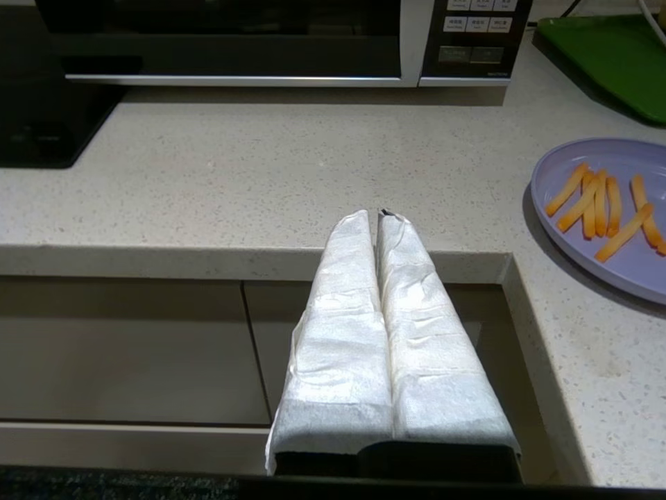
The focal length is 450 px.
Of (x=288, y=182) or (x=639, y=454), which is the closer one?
(x=639, y=454)

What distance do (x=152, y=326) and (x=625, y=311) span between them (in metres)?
0.410

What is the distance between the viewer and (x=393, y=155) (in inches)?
17.44

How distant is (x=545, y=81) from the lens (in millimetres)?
539

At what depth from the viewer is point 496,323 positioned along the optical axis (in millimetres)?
405

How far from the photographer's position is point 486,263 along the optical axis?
358mm

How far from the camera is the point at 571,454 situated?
25.5 cm

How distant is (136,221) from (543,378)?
341mm

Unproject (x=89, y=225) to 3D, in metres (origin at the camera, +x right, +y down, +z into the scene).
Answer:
(-0.209, -0.021, 0.379)

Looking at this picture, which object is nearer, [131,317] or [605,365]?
[605,365]

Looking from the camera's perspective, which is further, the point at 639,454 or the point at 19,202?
the point at 19,202

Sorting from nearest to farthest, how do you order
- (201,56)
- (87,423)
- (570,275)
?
1. (570,275)
2. (201,56)
3. (87,423)

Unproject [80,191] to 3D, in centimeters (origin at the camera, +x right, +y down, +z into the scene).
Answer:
(-23.4, -5.4, 40.8)

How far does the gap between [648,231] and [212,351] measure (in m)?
0.422

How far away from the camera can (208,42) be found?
1.482 ft

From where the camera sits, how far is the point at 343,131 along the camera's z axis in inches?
18.50

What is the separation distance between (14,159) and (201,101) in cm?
19.7

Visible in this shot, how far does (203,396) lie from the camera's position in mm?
564

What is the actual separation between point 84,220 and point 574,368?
0.395 meters

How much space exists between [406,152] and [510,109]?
149 millimetres

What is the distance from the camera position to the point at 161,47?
0.457 metres

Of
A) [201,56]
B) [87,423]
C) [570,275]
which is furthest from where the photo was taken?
[87,423]

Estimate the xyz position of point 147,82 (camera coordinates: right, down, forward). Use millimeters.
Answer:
(-201, -181, 478)
